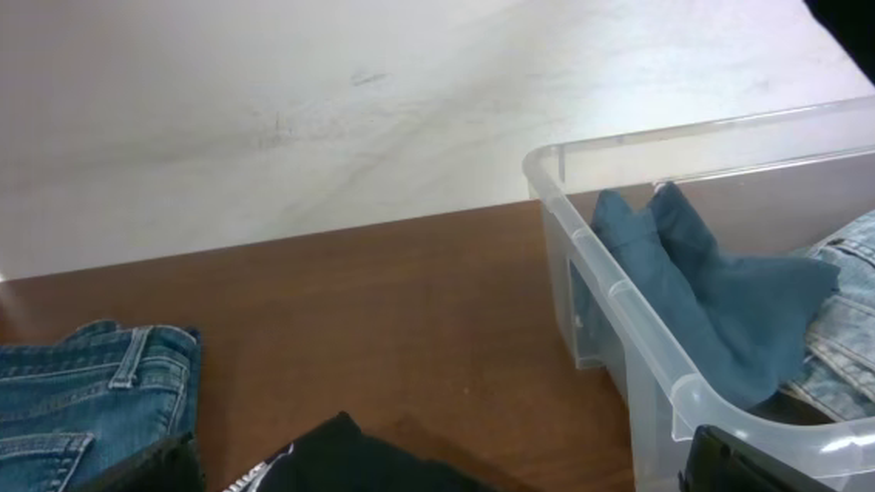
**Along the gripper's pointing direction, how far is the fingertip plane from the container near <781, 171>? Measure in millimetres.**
288 millimetres.

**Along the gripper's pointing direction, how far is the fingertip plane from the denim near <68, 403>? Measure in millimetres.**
190 millimetres.

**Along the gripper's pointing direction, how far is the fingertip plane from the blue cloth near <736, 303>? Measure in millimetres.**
187 millimetres.

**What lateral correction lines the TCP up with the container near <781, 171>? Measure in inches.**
Right by 9.5 inches.

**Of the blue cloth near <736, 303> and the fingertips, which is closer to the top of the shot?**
The blue cloth near <736, 303>.

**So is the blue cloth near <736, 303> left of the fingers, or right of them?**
Right.

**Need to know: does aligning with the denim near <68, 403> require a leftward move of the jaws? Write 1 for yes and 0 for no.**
1

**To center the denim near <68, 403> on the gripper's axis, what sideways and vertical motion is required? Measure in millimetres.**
Left by 254 millimetres; down by 148 millimetres.

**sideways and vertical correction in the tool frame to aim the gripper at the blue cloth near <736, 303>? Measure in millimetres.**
Right by 169 millimetres; down by 69 millimetres.

